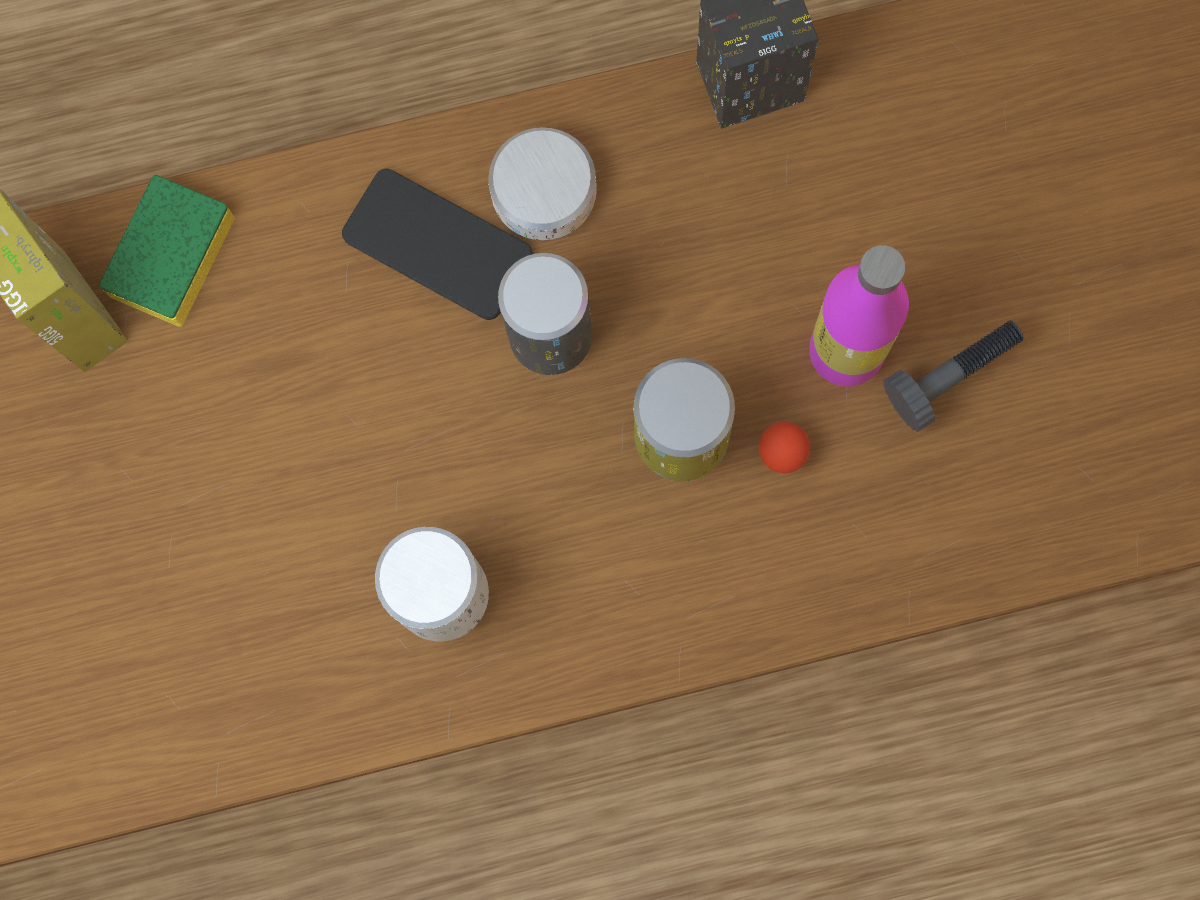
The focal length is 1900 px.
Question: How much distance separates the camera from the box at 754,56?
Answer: 1.42m

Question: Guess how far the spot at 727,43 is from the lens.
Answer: 1.42m

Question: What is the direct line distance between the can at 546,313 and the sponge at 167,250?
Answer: 0.33m

